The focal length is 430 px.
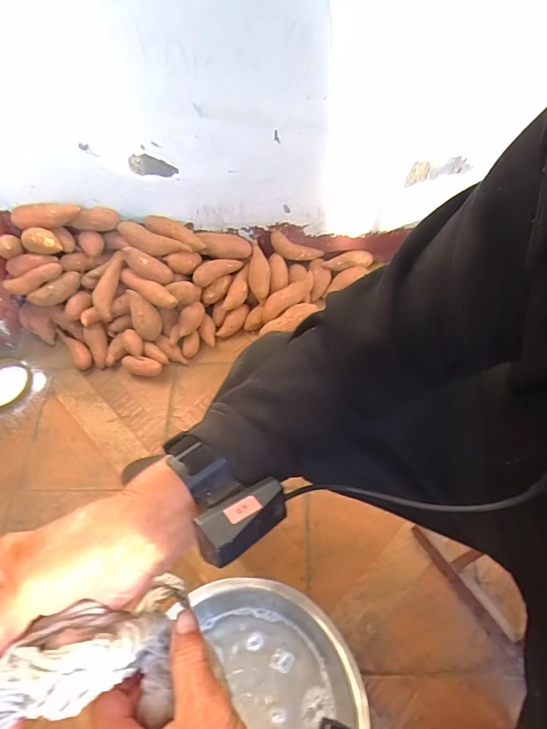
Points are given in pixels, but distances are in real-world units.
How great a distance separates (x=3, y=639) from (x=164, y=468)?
13.5cm

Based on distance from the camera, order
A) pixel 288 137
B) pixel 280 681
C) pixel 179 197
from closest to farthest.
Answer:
pixel 280 681
pixel 288 137
pixel 179 197

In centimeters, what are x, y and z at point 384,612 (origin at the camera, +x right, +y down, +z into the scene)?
(19.5, 43.6, 75.1)

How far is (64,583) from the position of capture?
0.884ft

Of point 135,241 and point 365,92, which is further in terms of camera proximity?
point 135,241

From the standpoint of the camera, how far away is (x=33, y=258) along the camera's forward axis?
0.985 m

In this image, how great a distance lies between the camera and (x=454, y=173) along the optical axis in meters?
0.939

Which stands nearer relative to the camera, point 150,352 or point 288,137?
point 288,137

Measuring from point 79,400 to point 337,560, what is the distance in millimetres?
665

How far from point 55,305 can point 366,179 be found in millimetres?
792

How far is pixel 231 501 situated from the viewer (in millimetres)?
300

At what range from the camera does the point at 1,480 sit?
0.909 metres

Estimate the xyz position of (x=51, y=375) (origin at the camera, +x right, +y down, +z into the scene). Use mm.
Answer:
(-540, 27, 1040)

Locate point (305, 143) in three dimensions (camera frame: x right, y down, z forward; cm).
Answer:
(6.8, -46.4, 89.8)

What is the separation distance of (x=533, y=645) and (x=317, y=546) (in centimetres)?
45.1

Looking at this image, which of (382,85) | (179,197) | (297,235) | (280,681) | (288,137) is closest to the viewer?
(280,681)

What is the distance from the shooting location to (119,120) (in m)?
0.843

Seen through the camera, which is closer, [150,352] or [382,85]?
[382,85]

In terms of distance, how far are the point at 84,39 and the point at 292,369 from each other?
73.4 cm

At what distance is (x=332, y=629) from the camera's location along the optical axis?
2.071ft

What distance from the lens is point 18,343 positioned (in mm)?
1068

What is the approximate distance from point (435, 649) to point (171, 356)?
2.560ft

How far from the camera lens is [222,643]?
717mm
